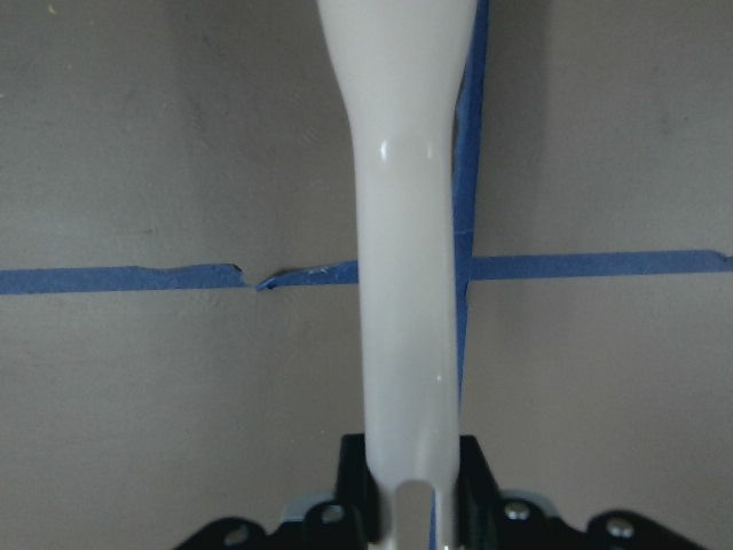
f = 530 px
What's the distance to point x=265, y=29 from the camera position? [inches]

6.6in

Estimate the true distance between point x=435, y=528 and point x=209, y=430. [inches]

5.1in

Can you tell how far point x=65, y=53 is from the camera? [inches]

6.6in

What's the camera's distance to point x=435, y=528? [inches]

5.3in

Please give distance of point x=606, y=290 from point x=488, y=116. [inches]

3.4in

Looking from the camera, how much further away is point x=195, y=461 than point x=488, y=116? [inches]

2.2in

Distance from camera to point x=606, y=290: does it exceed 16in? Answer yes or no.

no

